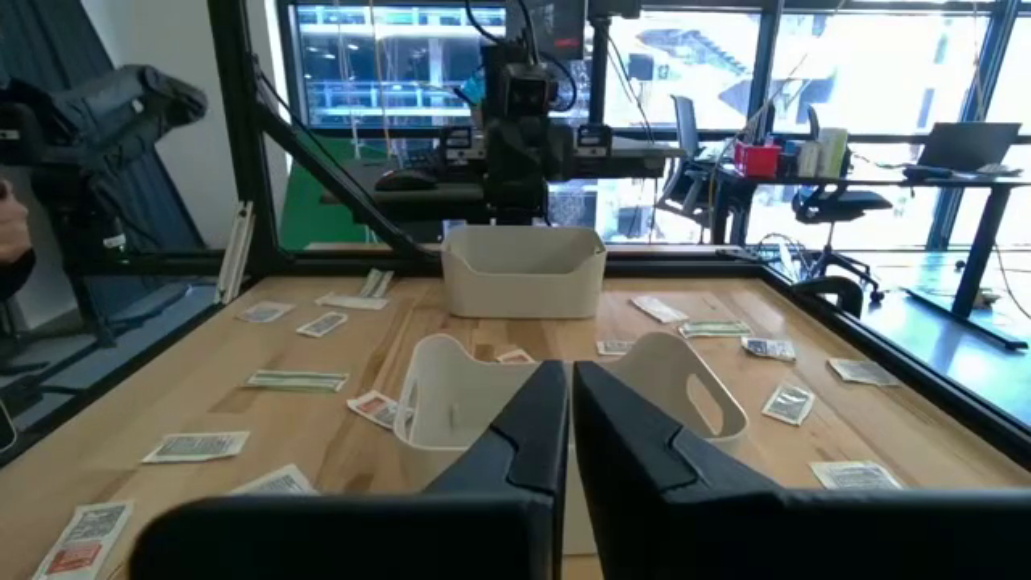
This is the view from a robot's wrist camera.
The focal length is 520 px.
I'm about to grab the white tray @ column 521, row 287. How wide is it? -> 183 mm
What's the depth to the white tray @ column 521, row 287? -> 596 mm
